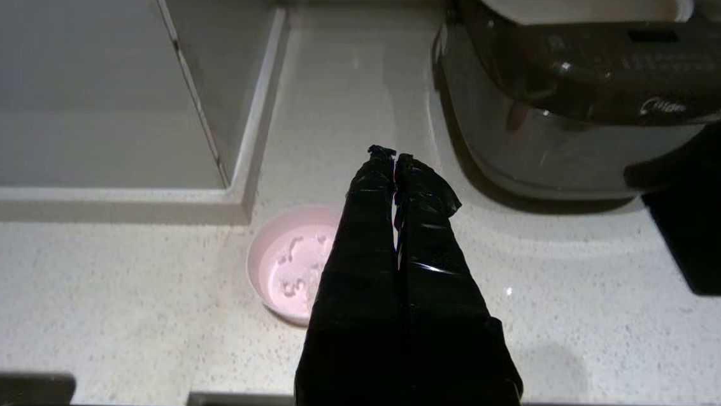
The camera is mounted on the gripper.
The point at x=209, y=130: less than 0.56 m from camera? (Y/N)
Y
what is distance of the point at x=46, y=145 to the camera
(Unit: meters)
0.361
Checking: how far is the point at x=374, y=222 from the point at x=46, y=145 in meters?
0.385
